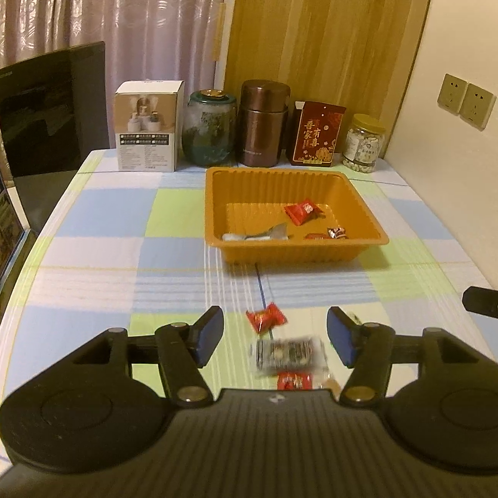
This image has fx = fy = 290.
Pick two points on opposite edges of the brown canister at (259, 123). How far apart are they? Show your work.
Actual span ≈ 10.8 cm
Endpoints: (238, 121), (286, 126)
Span in the image = √((286 − 238)² + (126 − 121)²) = 48 px
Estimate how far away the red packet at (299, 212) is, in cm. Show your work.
Actual span ≈ 5.5 cm
Endpoints: (289, 217), (316, 205)
Span in the image = √((316 − 289)² + (217 − 205)²) = 30 px
Distance = focal length × actual span / span in the image = 290 × 5.5 / 30 = 53.2 cm
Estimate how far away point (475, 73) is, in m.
0.436
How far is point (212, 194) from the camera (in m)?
0.437
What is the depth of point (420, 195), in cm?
68.8
